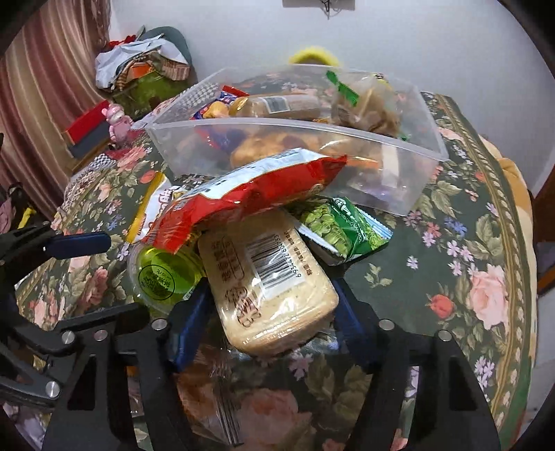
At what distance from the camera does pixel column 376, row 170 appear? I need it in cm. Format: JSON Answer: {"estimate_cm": 13.1}
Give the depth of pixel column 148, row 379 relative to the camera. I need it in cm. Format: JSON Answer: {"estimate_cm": 4.5}
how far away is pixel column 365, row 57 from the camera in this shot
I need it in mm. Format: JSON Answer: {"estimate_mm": 853}
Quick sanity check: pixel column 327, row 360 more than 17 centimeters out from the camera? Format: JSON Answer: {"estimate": false}
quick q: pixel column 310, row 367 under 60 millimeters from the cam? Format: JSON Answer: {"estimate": false}
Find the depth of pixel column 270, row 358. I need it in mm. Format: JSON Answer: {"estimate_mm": 105}
